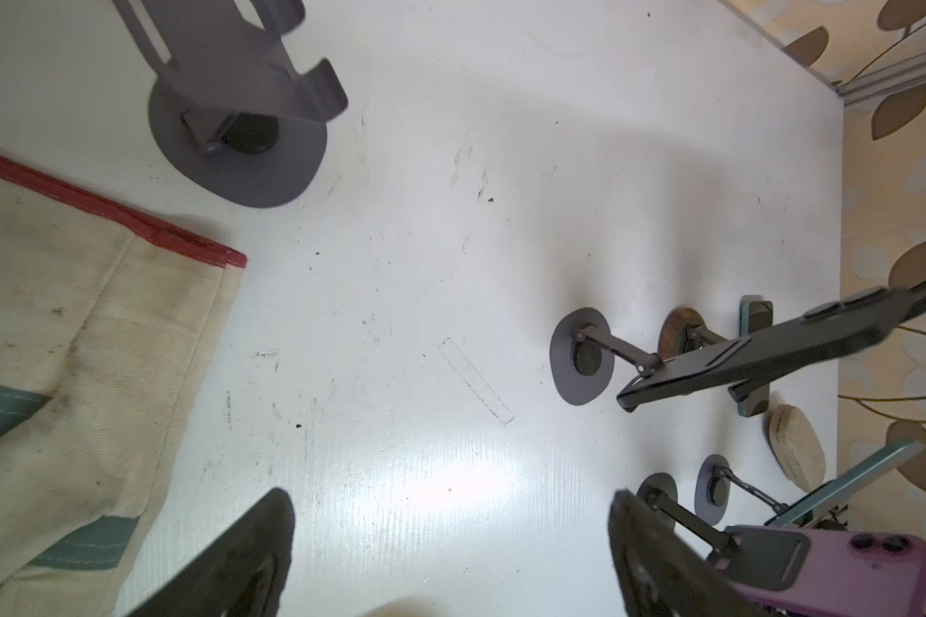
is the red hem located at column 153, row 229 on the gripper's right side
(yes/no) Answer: no
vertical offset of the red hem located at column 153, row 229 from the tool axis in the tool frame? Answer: up by 1.8 inches
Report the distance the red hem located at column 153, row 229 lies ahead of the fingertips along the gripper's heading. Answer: roughly 4.4 inches
